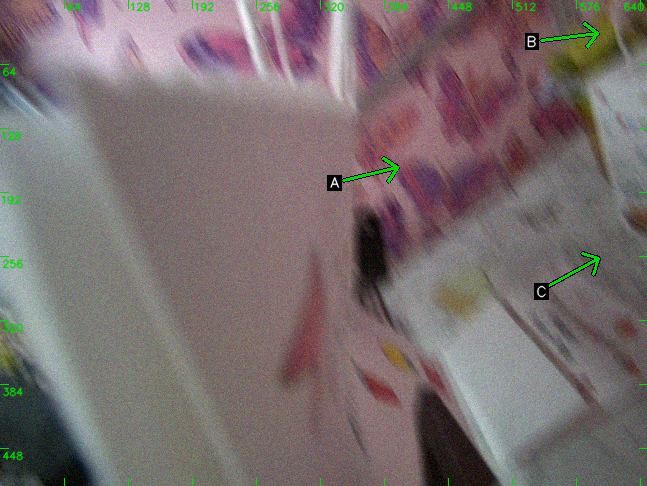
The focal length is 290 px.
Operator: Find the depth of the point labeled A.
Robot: approx. 30.1 inches
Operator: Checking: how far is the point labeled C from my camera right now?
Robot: approx. 18.2 inches
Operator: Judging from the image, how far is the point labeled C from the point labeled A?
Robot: approx. 18.1 inches
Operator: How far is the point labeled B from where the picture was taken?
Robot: approx. 16.7 inches
